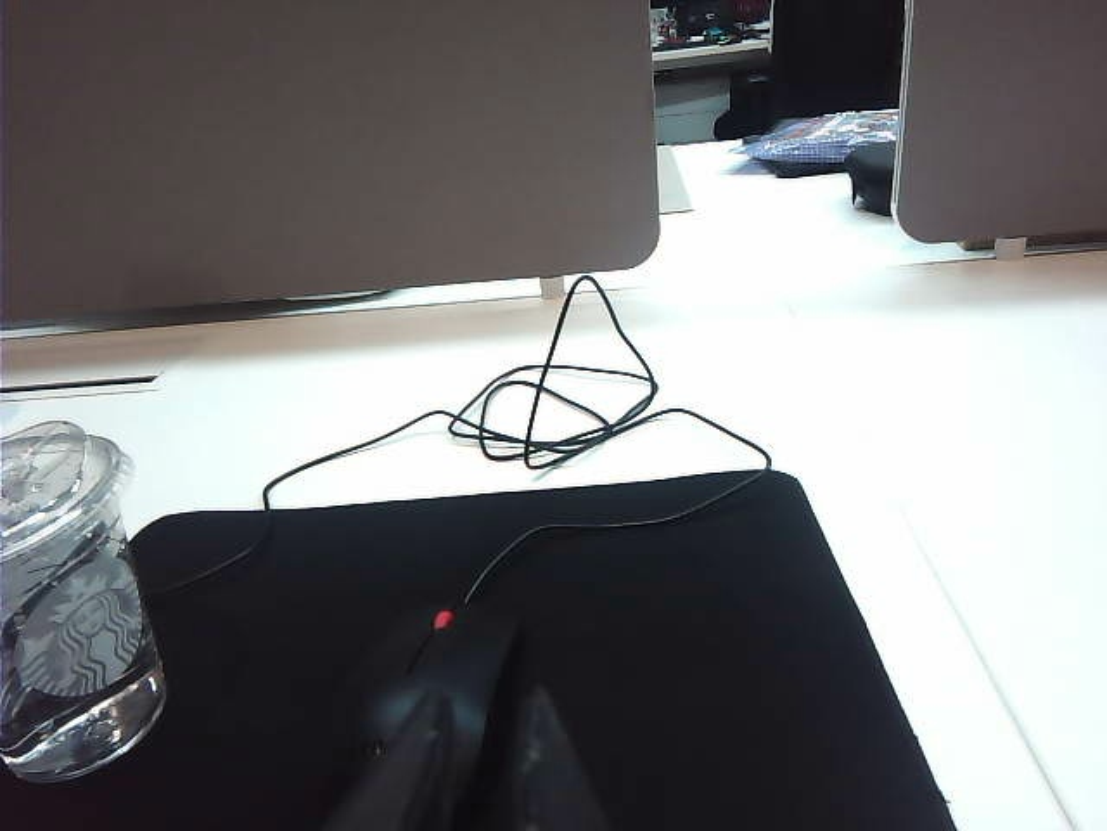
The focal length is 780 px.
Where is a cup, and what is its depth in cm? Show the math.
Pixel: (70, 606)
Edge pixels: (83, 431), (83, 774)
Size in the image = 774 - 431 = 343 px
Physical size: about 12.6 cm
Depth = focal length * physical size / size in the image = 780 * 12.6 / 343 = 28.7 cm
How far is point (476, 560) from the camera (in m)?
0.383
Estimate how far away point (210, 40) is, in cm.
64.2
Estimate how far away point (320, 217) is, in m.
0.708
